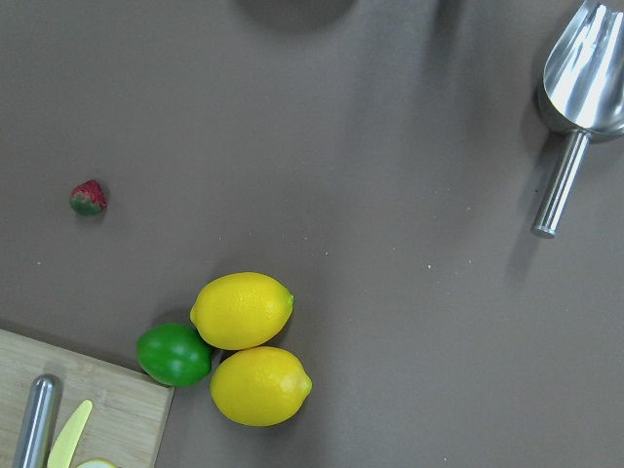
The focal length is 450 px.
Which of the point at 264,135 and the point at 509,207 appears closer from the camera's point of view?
the point at 509,207

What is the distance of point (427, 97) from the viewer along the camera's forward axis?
1.425ft

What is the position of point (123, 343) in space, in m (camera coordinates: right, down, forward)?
(-0.188, 0.110, 0.446)

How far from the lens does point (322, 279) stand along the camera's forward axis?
1.418ft

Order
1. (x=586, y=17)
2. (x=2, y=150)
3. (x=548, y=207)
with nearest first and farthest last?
(x=548, y=207)
(x=586, y=17)
(x=2, y=150)

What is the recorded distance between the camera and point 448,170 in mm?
428

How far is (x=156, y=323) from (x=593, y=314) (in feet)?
1.343

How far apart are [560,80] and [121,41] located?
0.428 m

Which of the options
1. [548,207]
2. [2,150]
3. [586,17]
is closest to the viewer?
[548,207]

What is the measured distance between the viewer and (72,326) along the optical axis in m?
0.453

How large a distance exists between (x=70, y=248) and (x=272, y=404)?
26.3 centimetres

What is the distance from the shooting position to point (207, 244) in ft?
1.460

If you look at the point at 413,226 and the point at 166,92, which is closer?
the point at 413,226

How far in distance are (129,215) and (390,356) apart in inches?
11.49

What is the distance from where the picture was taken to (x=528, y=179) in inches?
16.52

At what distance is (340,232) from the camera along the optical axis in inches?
17.07

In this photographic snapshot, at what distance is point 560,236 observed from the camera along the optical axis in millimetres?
414

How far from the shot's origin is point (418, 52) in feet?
1.438

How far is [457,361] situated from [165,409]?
0.275m

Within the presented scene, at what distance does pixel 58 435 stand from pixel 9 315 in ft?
0.436

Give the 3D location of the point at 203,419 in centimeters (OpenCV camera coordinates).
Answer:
(-10.6, 18.0, 43.4)

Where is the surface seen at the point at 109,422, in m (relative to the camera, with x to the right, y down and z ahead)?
(-0.192, 0.179, 0.424)

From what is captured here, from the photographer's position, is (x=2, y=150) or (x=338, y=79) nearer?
(x=338, y=79)
